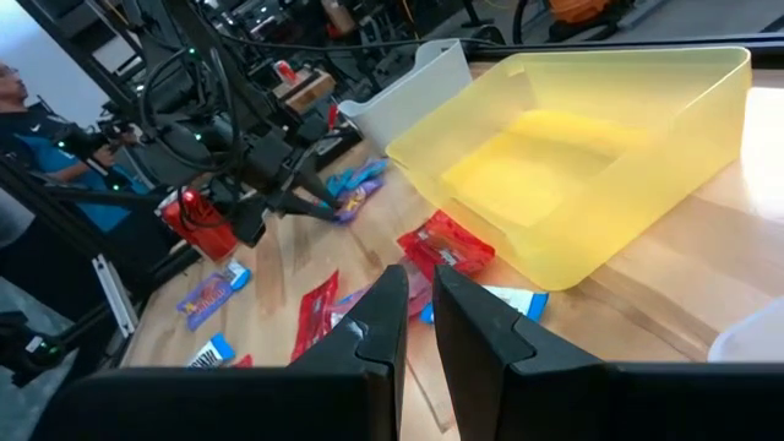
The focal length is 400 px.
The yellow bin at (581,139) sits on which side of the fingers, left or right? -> right
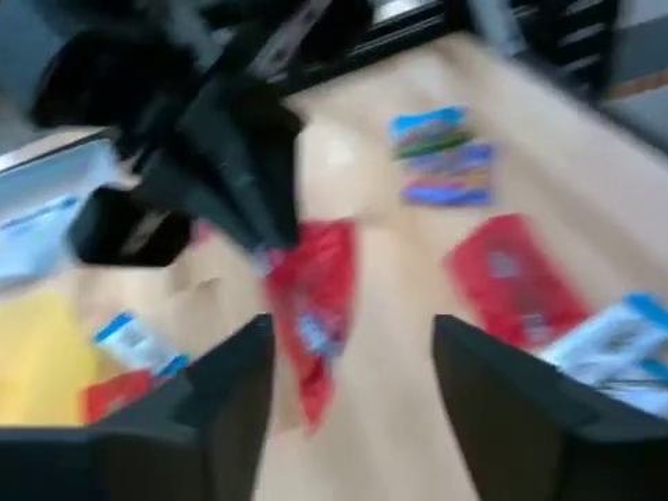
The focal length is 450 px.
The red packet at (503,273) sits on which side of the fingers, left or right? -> right
